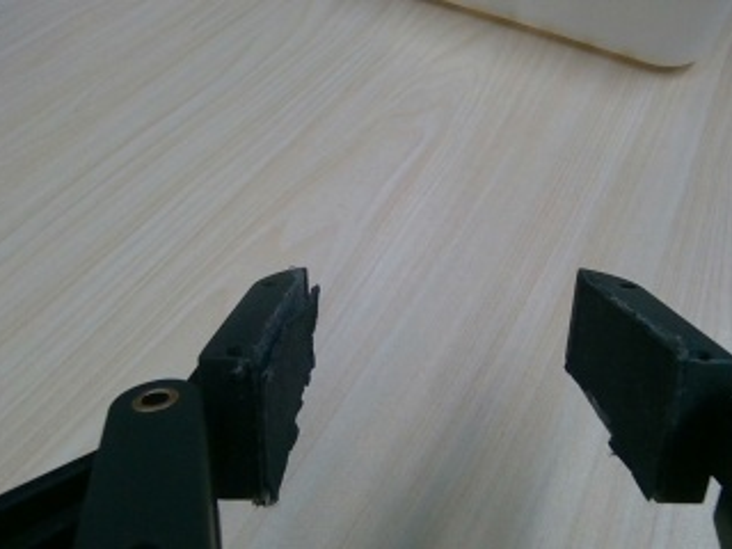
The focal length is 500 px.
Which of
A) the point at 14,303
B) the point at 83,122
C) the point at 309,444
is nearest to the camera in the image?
the point at 309,444

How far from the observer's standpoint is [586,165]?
23.2 cm

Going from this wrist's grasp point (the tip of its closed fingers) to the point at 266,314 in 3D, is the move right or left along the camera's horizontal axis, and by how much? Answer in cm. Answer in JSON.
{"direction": "left", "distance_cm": 3.4}

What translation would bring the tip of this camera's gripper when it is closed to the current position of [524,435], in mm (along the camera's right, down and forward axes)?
(36, 46, 50)

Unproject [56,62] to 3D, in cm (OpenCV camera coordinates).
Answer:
(-19.8, -13.5, 32.9)

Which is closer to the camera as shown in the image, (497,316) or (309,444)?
(309,444)

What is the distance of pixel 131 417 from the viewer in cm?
6.6

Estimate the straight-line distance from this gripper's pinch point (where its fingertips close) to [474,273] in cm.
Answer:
9.5

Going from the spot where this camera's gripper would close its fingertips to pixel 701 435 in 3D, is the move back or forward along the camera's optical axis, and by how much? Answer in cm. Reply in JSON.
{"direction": "back", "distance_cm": 4.4}

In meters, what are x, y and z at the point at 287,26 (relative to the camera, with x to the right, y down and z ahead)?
(-0.052, -0.165, 0.333)

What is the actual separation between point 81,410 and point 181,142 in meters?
0.147

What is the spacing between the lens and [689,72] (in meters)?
0.267

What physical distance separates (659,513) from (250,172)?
0.220 metres

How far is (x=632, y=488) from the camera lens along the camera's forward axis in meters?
0.149

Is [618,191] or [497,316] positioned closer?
[497,316]

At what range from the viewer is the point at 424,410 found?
172 mm

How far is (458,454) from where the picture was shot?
0.530 ft

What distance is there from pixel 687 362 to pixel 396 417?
0.117 m

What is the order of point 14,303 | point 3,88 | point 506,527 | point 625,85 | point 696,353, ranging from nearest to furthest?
point 696,353, point 506,527, point 14,303, point 625,85, point 3,88

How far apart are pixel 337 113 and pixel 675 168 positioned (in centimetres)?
17.4

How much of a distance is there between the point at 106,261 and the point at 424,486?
167 mm

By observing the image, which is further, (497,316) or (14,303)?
(14,303)

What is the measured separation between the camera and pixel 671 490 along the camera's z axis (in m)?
0.072

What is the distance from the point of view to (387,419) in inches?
6.74

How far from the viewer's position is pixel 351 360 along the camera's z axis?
186 millimetres

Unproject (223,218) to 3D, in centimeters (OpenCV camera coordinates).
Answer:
(-6.6, -2.6, 23.5)

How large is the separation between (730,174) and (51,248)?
0.315 m
